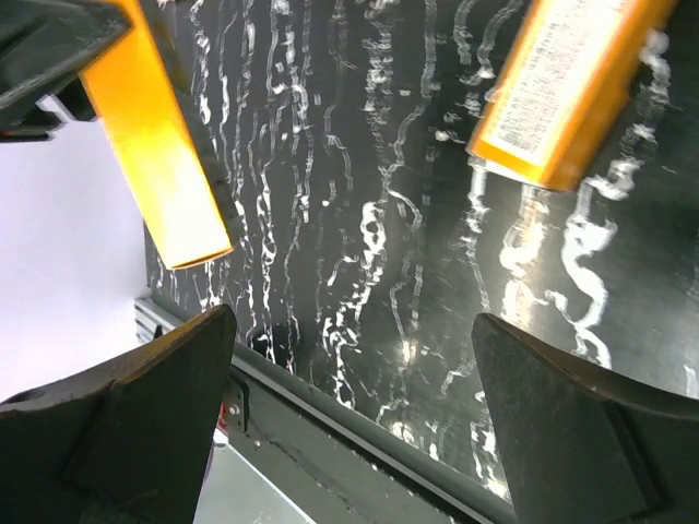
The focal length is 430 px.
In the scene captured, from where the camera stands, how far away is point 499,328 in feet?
0.400

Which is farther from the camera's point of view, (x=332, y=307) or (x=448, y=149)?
(x=332, y=307)

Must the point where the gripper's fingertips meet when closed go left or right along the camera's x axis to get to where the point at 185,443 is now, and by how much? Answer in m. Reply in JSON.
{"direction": "left", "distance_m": 0.042}

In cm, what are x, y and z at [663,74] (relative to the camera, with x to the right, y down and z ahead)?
(15.7, -9.7, 21.4)

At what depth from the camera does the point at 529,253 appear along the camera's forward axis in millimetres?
275

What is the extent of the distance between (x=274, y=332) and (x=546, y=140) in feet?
1.199

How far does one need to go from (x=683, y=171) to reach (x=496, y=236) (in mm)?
107

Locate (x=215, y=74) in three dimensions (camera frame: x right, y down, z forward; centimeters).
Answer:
(-16.7, -23.2, 51.4)

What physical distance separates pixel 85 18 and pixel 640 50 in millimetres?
270

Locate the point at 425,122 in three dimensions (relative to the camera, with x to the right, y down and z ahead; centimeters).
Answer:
(5.3, -10.7, 31.6)

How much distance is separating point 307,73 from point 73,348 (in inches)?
26.90

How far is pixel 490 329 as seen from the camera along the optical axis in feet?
0.417

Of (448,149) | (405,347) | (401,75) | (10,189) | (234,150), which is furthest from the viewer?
(10,189)

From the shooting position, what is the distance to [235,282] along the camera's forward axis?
545 millimetres

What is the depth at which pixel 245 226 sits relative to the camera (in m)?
0.512

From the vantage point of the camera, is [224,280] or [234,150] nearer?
[234,150]

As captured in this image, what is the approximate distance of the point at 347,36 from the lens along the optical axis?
0.358 m

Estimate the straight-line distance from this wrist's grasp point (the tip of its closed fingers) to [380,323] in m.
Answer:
0.231

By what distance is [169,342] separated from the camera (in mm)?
111

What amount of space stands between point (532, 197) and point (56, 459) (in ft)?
0.882

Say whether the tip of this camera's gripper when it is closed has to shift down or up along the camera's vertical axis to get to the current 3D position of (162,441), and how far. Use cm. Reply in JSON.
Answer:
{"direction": "down", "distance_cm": 2.1}

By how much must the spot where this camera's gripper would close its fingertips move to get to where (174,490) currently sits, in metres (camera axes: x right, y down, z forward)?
(-0.042, 0.035, -0.046)

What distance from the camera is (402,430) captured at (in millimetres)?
374

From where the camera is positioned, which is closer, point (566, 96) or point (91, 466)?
point (91, 466)

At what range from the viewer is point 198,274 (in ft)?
2.034

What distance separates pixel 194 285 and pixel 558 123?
54.6 centimetres

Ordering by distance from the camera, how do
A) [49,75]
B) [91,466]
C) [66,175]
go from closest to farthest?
[91,466]
[49,75]
[66,175]
